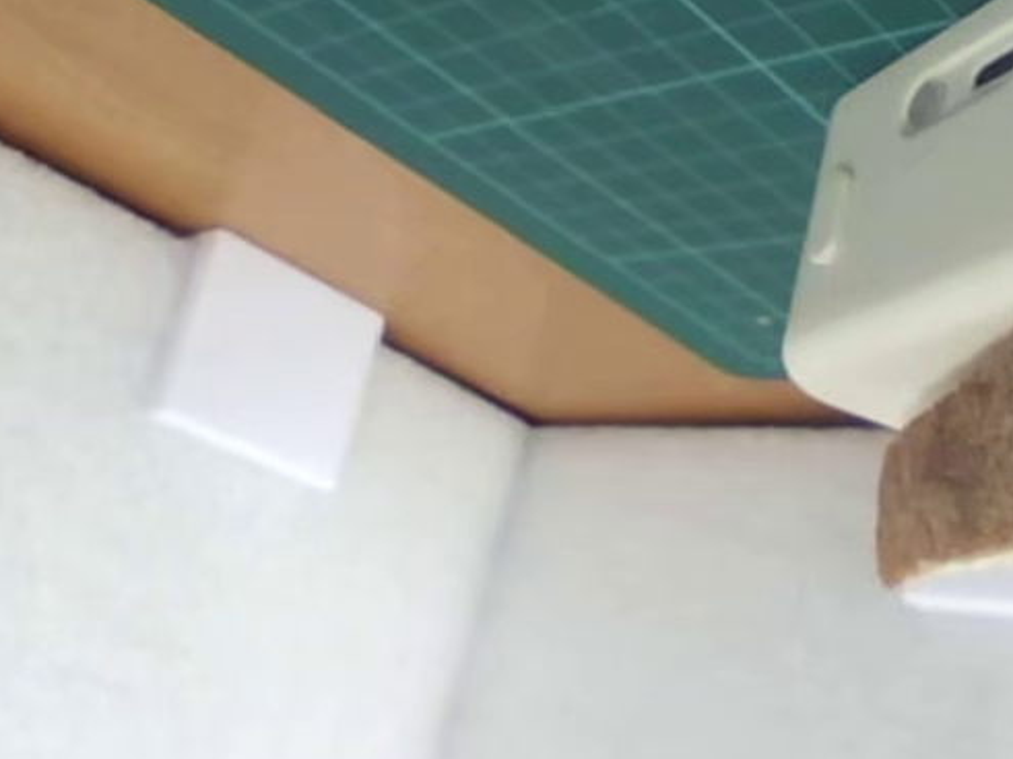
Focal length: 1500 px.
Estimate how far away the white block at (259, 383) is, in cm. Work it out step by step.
Real span: about 6.6 cm
Edges: (237, 453), (296, 269)
Apparent span = sqrt((296 - 237)^2 + (453 - 269)^2) = 193 px
Distance = focal length * real span / apparent span = 1500 * 6.6 / 193 = 51.3 cm
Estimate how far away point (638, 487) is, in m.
0.554
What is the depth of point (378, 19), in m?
0.336
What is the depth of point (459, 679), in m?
0.565
